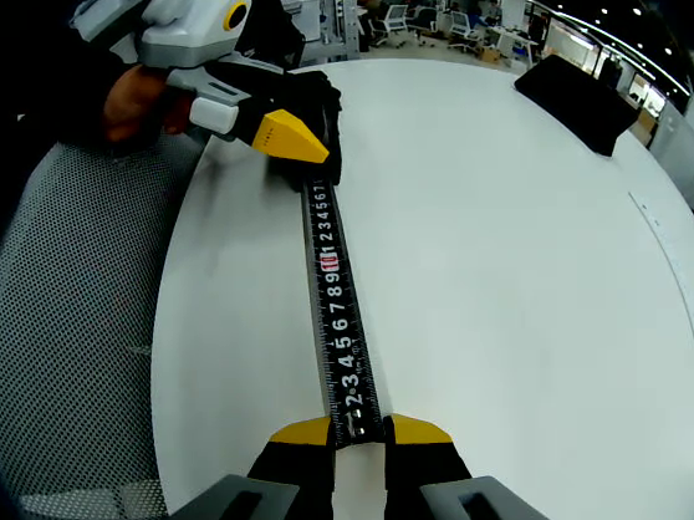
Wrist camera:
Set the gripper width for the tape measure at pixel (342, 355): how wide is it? 2.1 cm.
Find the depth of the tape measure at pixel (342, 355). 11.8 cm.
